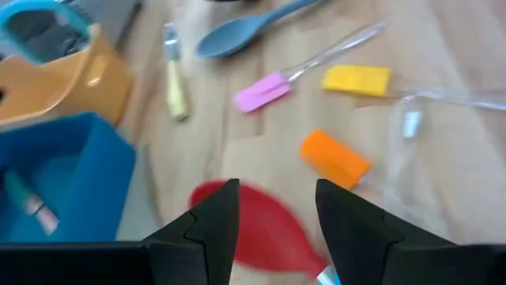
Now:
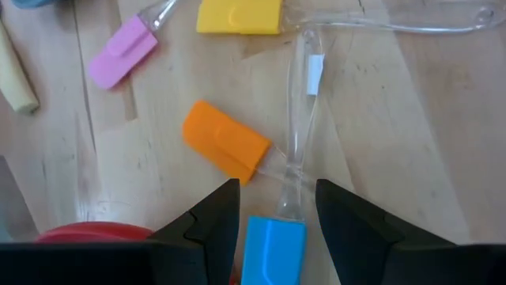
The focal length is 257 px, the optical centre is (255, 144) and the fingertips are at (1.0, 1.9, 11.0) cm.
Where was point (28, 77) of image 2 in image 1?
[186, 98]
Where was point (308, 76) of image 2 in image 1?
[405, 125]
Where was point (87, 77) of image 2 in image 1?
[229, 104]
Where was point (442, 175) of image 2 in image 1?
out of view
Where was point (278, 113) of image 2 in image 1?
[378, 146]
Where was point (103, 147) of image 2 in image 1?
[233, 151]
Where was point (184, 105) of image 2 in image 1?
[304, 131]
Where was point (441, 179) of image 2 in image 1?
out of view
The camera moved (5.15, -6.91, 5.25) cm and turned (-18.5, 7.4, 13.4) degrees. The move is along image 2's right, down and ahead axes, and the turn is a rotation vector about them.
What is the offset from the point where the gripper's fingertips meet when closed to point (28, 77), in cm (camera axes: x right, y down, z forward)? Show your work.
Same point in image 1: (186, 98)
Lens distortion: small
Corrected for the turn = (186, 98) rotated by (18.5, -7.4, -13.4) degrees = (118, 25)
Shift in x = 118 - 28 = 90 px
Pixels from centre = 118 - 255 = -137 px
Depth = (focal length · move right - pixels from centre · move ahead) / shift = (257 · 5.15 - (-137) · 5.25) / 90 = (1323.55 - (-719.25)) / 90 = 2042.8 / 90 = 22.7 cm
Right of the camera ≈ -20.3 cm
Down from the camera ≈ -6.1 cm
Offset = (right, down, depth) - fingertips = (-20.3, -6.1, 22.7) - (1.0, 1.9, 11.0) = (-21.3, -8.0, 11.7) cm
Between the fingers? no
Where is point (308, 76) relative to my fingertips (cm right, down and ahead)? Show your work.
Same point in image 1: (405, 125)
Lens distortion: small
Corrected for the turn = (405, 125) rotated by (18.5, -7.4, -13.4) degrees = (357, 8)
Shift in y = 8 - 76 = -68 px
Pixels from centre = 8 - 144 = -136 px
Depth = (focal length · move down - pixels from centre · move ahead) / shift = (257 · (-6.91) - (-136) · 5.25) / (-68) = (-1775.87 - (-714)) / (-68) = -1061.87 / (-68) = 15.6 cm
Right of the camera = (x - centre x) · depth / focal length = (308 - 255) · 15.6 / 257 = 3.2 cm
Down from the camera = (y - centre y) · depth / focal length = (76 - 144) · 15.6 / 257 = -4.1 cm
Offset = (right, down, depth) - fingertips = (3.2, -4.1, 15.6) - (1.0, 1.9, 11.0) = (2.2, -6.0, 4.6) cm
Between the fingers? no
